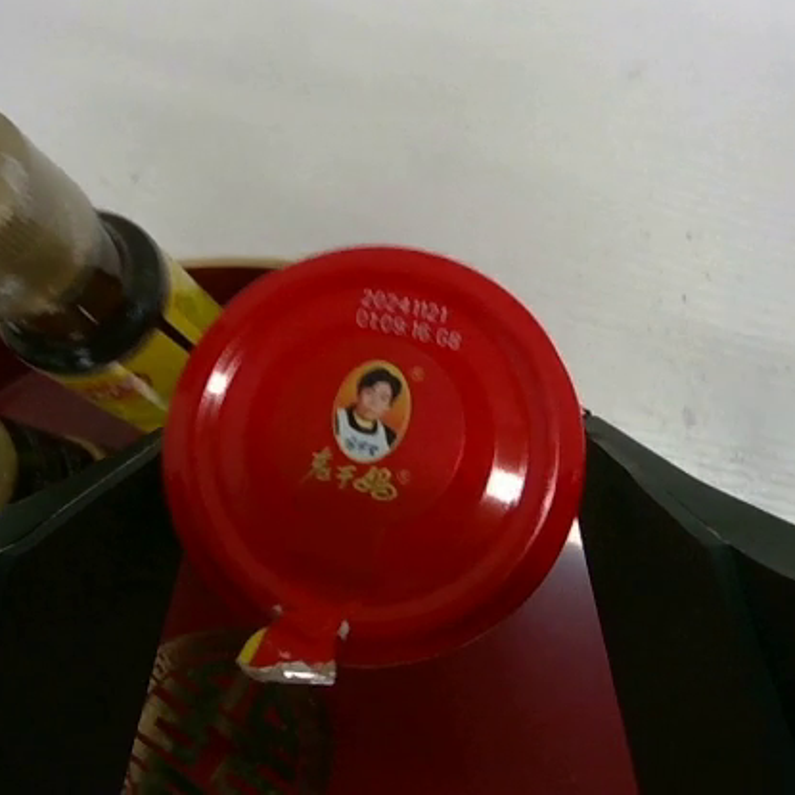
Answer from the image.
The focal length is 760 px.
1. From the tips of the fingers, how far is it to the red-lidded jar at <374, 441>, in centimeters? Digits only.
3.6
